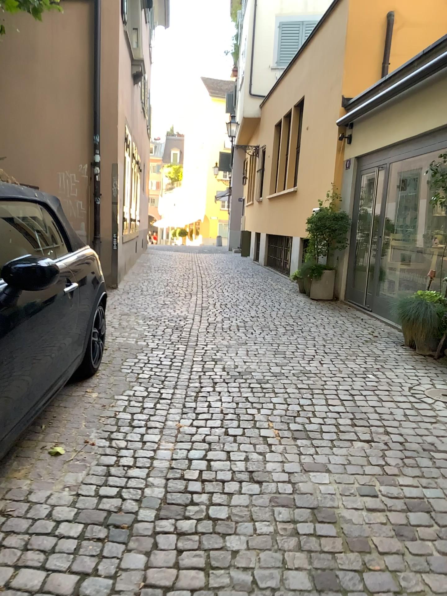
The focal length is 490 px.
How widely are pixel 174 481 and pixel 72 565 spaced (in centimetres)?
69

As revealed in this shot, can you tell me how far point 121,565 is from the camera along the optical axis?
1845 millimetres

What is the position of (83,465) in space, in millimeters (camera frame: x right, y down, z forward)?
(-712, 893, 2535)

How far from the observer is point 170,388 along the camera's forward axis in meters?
3.77

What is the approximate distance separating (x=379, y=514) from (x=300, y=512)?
35cm

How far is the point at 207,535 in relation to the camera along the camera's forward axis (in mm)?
2023

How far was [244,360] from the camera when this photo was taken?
14.9 ft

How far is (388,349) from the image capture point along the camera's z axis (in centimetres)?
499

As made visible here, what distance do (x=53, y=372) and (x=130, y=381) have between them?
122cm

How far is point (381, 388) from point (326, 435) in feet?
3.34

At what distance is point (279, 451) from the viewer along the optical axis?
278 centimetres

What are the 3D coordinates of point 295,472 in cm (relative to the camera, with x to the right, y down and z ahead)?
(38, 93, 255)

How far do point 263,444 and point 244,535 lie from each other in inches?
33.9

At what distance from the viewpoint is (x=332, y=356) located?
4.72m

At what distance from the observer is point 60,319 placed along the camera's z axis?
2715mm

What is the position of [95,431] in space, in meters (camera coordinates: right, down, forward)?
(-0.76, 0.83, 2.95)

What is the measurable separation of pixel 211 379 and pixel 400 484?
186 centimetres

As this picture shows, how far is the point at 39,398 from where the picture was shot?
2.54m
